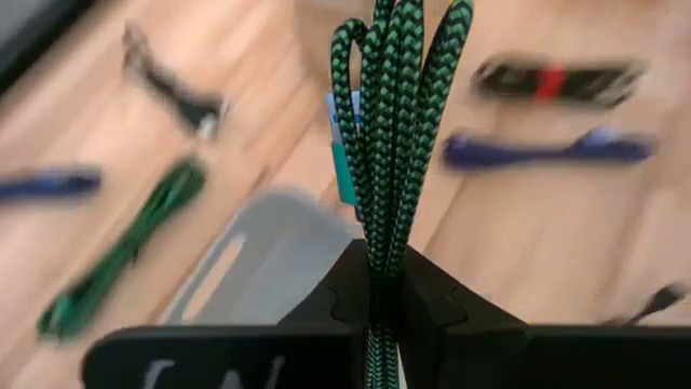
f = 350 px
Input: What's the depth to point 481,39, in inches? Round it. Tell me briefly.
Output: From the lens, point 481,39 is about 13 in away.
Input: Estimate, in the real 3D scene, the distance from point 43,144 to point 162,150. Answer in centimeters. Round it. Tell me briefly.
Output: Straight-line distance, point 43,144 to point 162,150: 10 cm.
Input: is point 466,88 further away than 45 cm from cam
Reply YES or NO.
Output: NO.
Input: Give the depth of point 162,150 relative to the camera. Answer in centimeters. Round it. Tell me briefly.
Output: From where the picture was taken, point 162,150 is about 30 cm away.
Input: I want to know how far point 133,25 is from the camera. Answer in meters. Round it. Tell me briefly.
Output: In camera coordinates, point 133,25 has a depth of 0.33 m.
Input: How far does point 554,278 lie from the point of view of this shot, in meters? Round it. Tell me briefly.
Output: From where the picture was taken, point 554,278 is about 0.27 m away.
